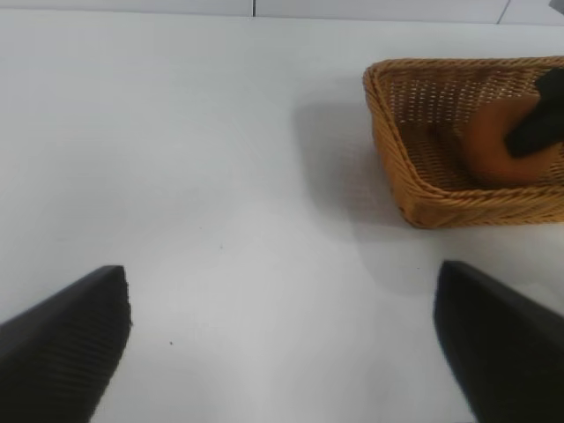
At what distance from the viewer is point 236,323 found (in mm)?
388

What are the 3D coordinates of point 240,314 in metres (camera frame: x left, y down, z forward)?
(0.041, 0.099, 0.393)

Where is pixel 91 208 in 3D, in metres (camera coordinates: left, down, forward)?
(0.190, 0.009, 0.445)

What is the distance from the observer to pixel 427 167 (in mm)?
502

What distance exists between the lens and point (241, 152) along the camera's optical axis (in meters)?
0.506

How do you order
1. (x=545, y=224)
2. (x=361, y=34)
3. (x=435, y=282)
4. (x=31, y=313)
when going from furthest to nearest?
1. (x=361, y=34)
2. (x=545, y=224)
3. (x=435, y=282)
4. (x=31, y=313)

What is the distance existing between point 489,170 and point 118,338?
1.415 feet

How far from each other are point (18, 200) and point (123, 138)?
0.397 ft

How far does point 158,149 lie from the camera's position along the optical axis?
50.0 cm

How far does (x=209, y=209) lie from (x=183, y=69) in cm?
23.1

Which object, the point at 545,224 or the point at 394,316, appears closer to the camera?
the point at 394,316

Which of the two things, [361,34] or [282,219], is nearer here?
[282,219]

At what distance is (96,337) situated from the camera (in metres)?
0.106

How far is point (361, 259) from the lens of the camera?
435 mm

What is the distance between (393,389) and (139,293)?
226 mm

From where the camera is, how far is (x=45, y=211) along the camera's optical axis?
43.8 centimetres

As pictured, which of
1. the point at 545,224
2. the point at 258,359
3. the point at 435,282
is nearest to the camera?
the point at 258,359

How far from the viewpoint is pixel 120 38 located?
0.618m

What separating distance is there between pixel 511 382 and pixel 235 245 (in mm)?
355

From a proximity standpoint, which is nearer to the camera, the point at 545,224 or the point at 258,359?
the point at 258,359

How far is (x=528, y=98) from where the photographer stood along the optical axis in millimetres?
465

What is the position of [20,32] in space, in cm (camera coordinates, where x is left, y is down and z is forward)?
(35.1, -21.9, 60.7)

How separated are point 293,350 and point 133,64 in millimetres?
415
